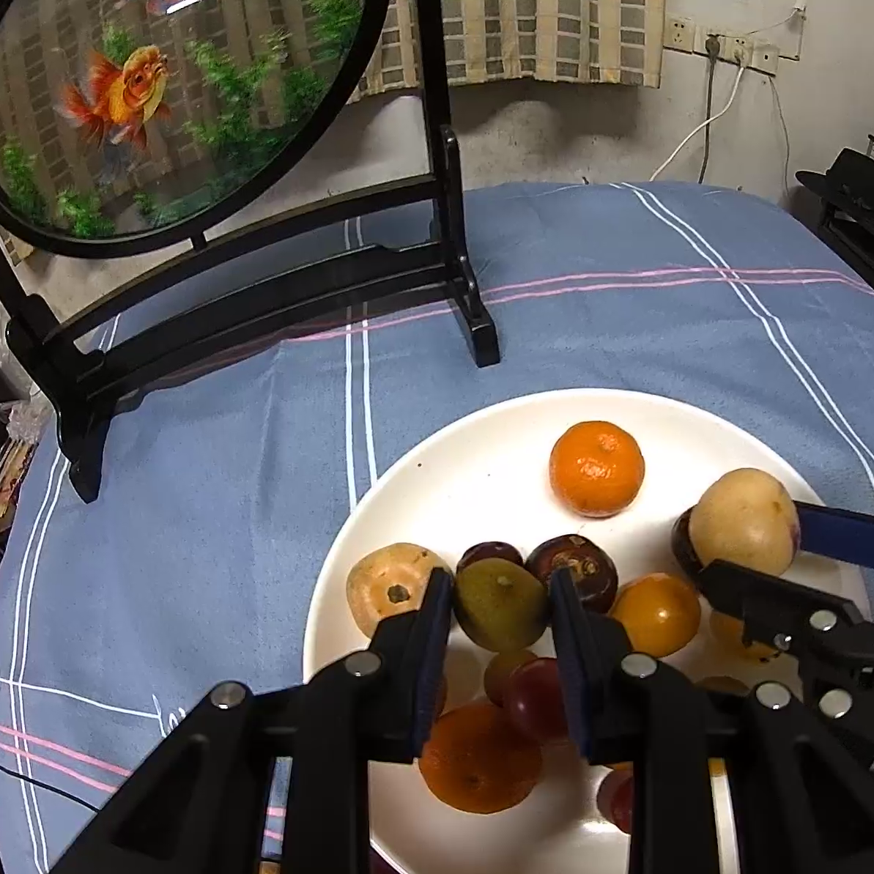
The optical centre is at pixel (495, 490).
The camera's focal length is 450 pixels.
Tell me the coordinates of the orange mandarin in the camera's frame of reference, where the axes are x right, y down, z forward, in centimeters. 4.3, 0.1, 19.5
